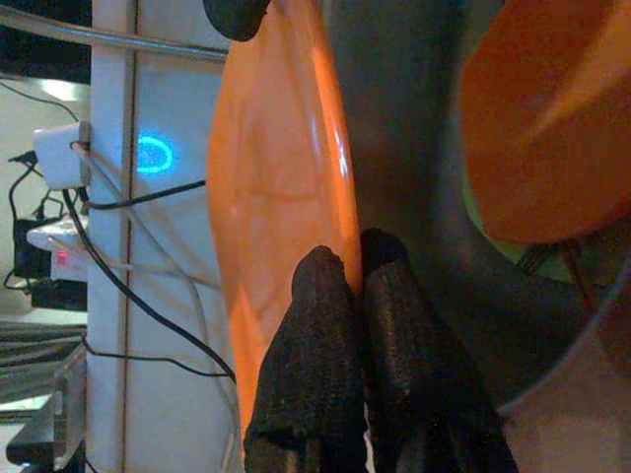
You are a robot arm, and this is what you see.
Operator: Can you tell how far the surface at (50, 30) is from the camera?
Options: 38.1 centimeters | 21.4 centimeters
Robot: 38.1 centimeters
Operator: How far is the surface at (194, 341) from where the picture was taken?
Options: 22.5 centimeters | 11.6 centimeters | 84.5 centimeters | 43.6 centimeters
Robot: 43.6 centimeters
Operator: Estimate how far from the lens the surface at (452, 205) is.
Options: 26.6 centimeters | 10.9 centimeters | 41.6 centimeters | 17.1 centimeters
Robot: 41.6 centimeters
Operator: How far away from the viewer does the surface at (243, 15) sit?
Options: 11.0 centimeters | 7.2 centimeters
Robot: 11.0 centimeters
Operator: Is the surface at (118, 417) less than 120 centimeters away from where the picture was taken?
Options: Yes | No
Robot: Yes
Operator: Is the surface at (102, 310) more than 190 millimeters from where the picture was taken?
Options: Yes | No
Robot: Yes
